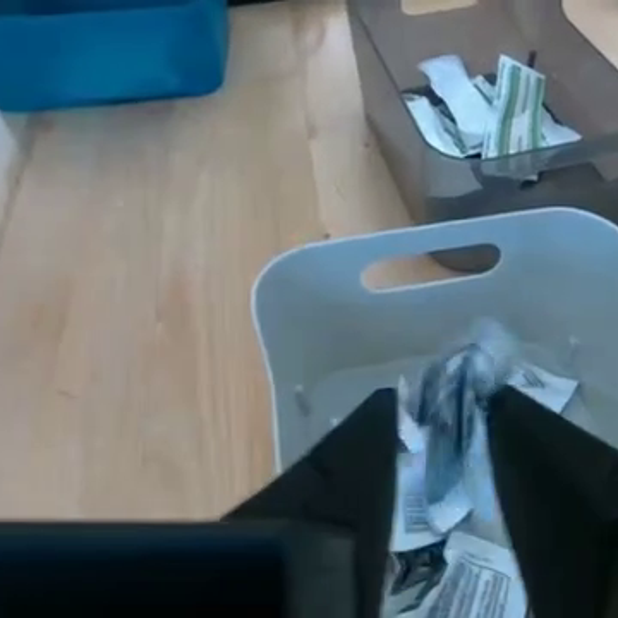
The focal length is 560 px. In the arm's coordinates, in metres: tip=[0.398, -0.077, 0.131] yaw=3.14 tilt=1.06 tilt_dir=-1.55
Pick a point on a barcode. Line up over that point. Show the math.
Barcode: at (474, 584)
Going straight down, the gripper lands at: (430, 569)
Offset right in the picture ≈ 0.015 m
Offset up in the picture ≈ -0.005 m
Picture right, in the arm's axes = (cos(yaw), sin(yaw)) = (cos(3.14), sin(3.14)) = (-1.000, 0.002)
Picture up, in the arm's axes = (-sin(yaw), cos(yaw)) = (-0.002, -1.000)
Move = offset right * picture right + offset up * picture up = 0.015 * (-1.000, 0.002) + (-0.005) * (-0.002, -1.000) = (-0.015, 0.005) m
Goal = tip + move = (0.398, -0.077) + (-0.015, 0.005) = (0.383, -0.072) m
Distance to move = sqrt((-0.015)^2 + 0.005^2) = 0.016 m
Lined up already (within 0.02 m)? 0.016 < 0.02, so yes
